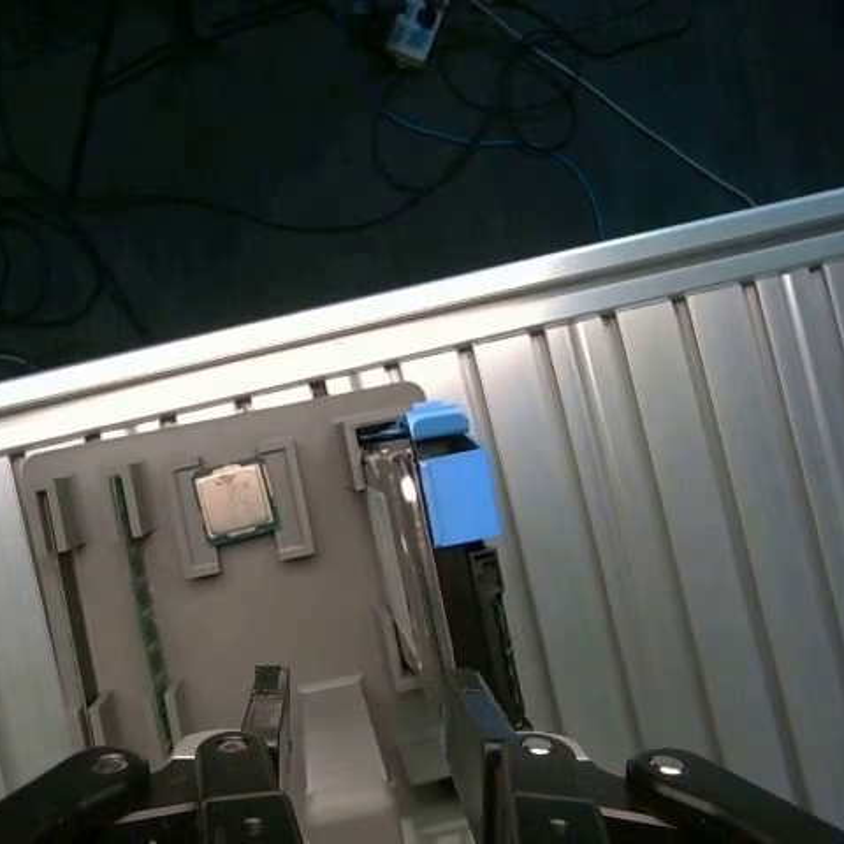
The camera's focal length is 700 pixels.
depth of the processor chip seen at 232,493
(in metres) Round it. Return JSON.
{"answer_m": 0.34}
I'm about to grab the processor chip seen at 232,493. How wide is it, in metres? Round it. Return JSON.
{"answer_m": 0.03}
